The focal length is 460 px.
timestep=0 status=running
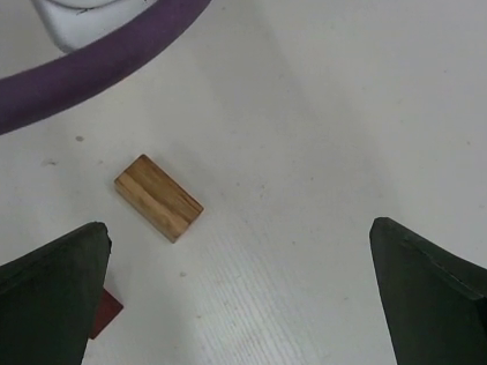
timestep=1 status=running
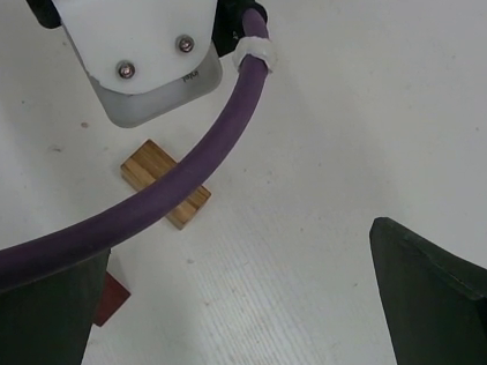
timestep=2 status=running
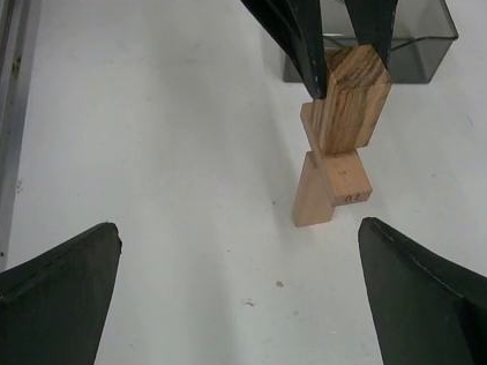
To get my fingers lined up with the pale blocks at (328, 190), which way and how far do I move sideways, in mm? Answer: 51 mm right
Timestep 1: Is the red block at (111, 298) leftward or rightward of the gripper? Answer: Left
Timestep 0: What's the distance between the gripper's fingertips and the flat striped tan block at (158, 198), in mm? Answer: Approx. 181 mm
